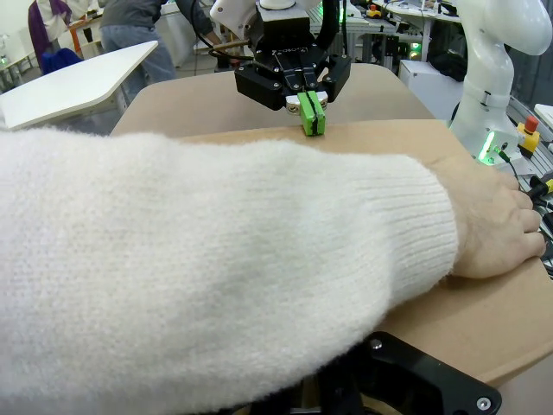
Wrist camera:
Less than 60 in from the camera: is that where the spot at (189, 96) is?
yes
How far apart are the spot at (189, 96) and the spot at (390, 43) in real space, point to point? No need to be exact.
69 in
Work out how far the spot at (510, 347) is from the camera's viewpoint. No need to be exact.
5 in
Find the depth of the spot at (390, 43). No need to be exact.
70 in
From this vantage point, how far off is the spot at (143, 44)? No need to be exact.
42 in
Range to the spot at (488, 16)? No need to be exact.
16 in
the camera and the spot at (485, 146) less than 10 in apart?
no
